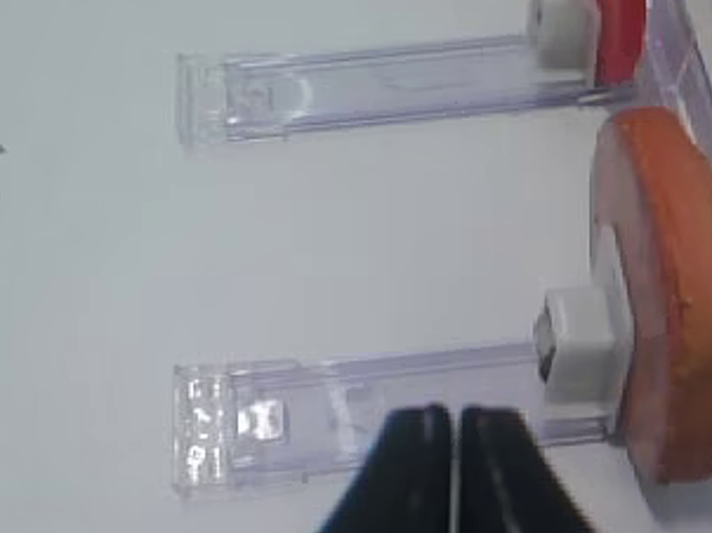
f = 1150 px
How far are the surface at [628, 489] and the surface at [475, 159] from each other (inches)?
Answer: 5.0 inches
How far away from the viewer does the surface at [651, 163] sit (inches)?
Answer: 10.8 inches
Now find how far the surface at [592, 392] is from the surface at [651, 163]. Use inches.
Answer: 2.9 inches
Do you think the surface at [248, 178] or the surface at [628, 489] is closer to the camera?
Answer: the surface at [628, 489]
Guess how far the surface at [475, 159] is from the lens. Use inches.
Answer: 15.5 inches
